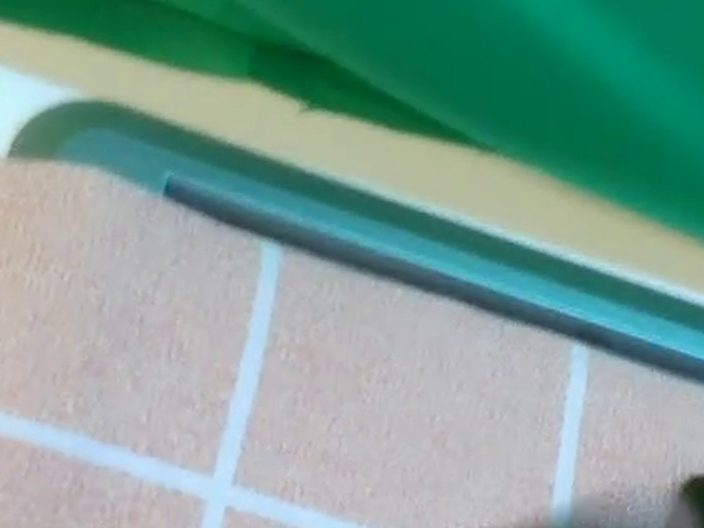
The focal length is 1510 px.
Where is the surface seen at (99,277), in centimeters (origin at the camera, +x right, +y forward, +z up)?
(-3.3, 19.5, -0.2)

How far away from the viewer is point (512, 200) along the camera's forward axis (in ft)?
0.721

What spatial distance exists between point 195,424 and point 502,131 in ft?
0.187

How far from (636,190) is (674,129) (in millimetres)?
16

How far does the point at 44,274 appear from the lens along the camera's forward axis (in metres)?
0.193

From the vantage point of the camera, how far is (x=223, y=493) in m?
0.189

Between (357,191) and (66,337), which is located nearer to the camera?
(66,337)

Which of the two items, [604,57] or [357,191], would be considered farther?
[357,191]

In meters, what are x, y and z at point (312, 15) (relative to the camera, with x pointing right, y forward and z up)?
(-0.005, 0.186, 0.031)

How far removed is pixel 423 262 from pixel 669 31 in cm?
4.8

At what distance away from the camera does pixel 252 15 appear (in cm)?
20.4

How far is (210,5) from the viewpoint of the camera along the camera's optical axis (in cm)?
20.4

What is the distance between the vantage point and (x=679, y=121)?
195mm

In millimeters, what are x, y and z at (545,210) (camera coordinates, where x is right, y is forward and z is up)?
(28, 221, 8)

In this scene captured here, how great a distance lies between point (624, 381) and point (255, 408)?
0.055 meters

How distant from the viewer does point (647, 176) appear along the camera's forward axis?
0.207 metres

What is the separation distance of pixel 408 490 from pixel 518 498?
1.6 centimetres

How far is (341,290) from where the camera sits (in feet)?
0.678

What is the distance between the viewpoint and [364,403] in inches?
7.92
